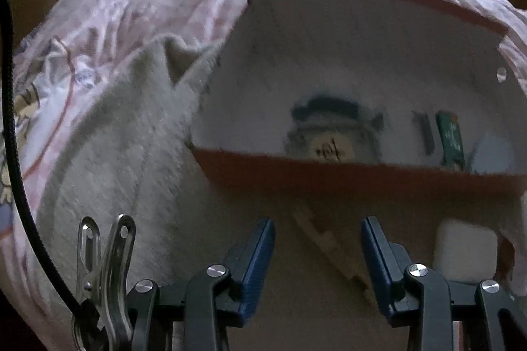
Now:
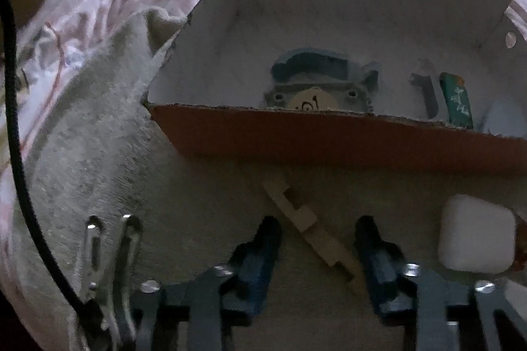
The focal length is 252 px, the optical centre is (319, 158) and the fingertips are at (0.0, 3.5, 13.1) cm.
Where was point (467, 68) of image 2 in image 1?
[461, 102]
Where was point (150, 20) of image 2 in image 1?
[168, 48]
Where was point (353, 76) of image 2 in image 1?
[363, 117]
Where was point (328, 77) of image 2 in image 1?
[342, 116]
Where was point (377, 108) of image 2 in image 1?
[383, 145]
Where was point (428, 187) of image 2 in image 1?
[425, 212]
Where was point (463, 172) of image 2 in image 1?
[455, 199]
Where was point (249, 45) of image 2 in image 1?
[267, 81]
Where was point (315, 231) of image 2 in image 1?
[336, 251]
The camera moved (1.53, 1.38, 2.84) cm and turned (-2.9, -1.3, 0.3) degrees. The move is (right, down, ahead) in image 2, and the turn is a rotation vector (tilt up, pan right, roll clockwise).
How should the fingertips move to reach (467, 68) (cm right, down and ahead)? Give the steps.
Match in image 1: (461, 102)
Lens distortion: too large to triangulate
Depth by eye: about 20.3 cm
Right of the camera: about 14.4 cm
Down from the camera: about -8.9 cm
From the fingertips = (right, down, depth) - fingertips = (14.4, -8.9, 20.3) - (0.0, 3.5, 13.1) = (14.4, -12.4, 7.2) cm
Between the fingers? no
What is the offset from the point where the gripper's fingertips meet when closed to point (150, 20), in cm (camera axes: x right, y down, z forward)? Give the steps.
Match in image 1: (168, 48)
Lens distortion: too large to triangulate
Depth by eye: about 18.6 cm
Right of the camera: about -17.4 cm
Down from the camera: about -14.3 cm
From the fingertips = (right, down, depth) - fingertips = (-17.4, -14.3, 18.6) - (0.0, 3.5, 13.1) = (-17.4, -17.8, 5.5) cm
Between the fingers? no
